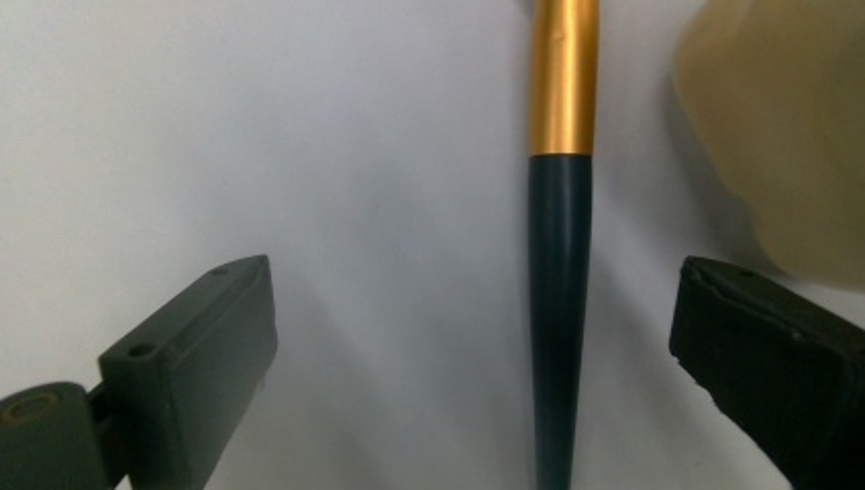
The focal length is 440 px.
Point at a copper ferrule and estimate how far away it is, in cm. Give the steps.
Pixel: (568, 96)
Opposite edges: (531, 76), (594, 78)
Apparent span = sqrt((594 - 531)**2 + (78 - 76)**2) = 63 px
Physical span ~ 1.6 cm
Depth = focal length * physical span / apparent span = 440 * 1.6 / 63 = 11.2 cm
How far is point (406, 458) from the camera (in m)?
0.135
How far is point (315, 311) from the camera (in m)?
0.137
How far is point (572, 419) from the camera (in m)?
0.123
